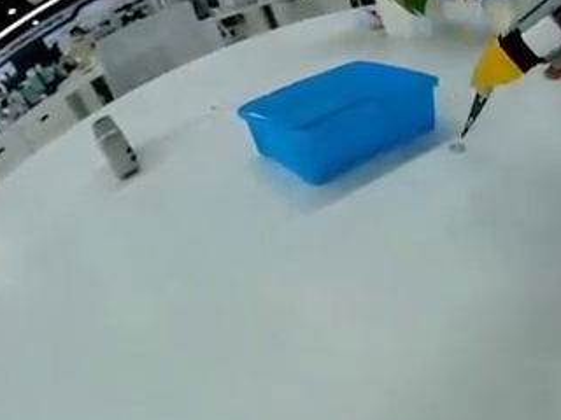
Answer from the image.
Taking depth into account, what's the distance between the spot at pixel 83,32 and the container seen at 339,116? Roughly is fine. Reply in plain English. ~582 centimeters
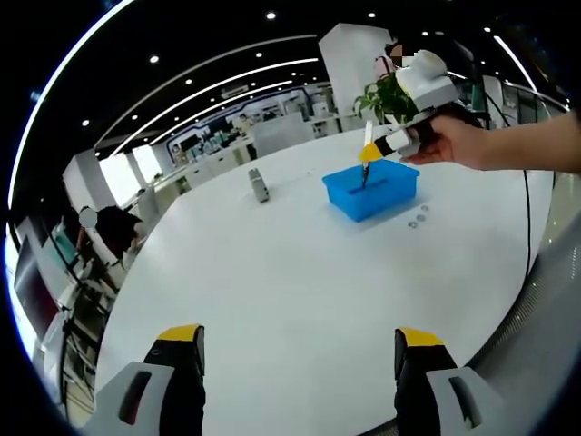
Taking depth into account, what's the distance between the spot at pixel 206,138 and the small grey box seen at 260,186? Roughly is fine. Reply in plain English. ~547 centimeters
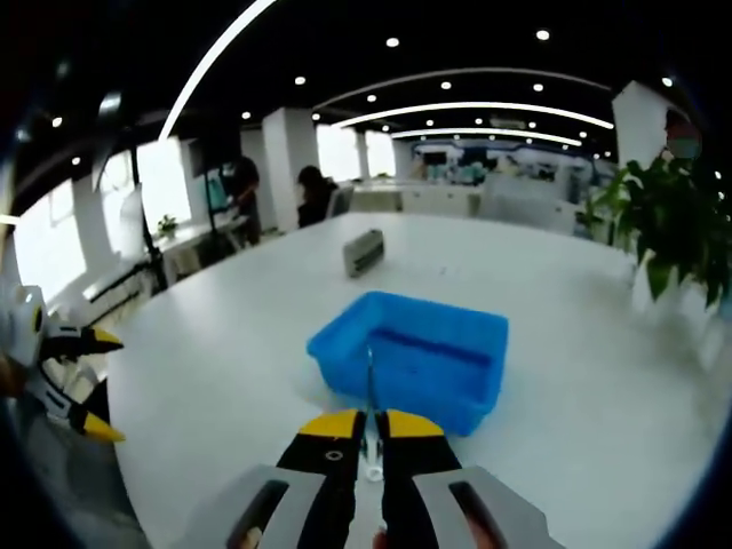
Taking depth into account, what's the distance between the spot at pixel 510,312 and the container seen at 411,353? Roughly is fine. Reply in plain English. ~17 centimeters
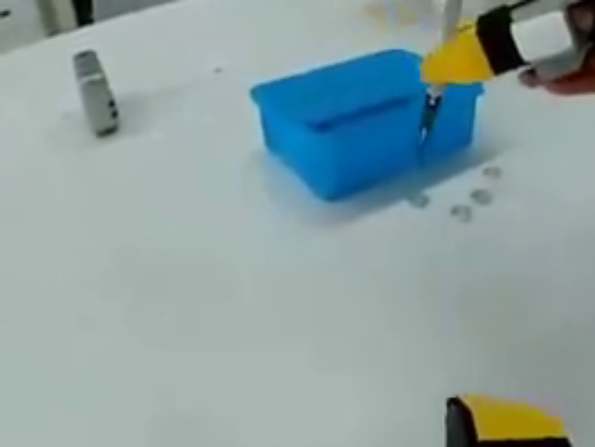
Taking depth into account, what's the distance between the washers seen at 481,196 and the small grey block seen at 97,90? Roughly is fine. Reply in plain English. ~38 centimeters
